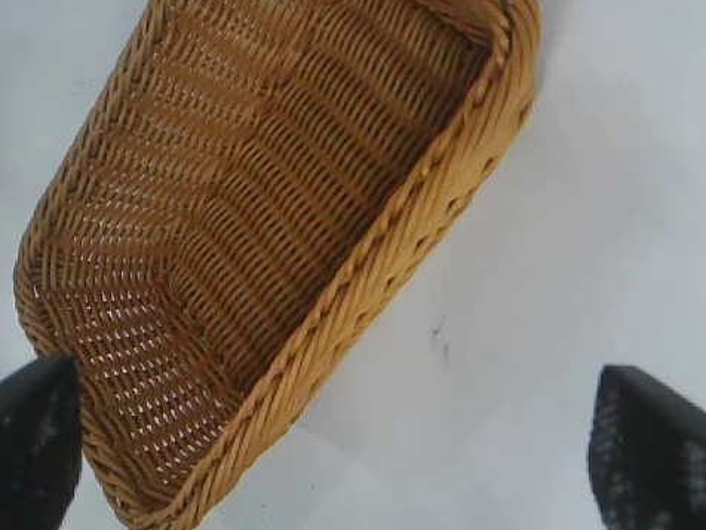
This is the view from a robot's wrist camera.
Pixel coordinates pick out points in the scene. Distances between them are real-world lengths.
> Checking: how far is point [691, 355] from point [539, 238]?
2.8 in
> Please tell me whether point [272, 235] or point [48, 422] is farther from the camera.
point [272, 235]
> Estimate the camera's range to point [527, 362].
12.2 in
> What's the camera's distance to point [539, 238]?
12.2 in
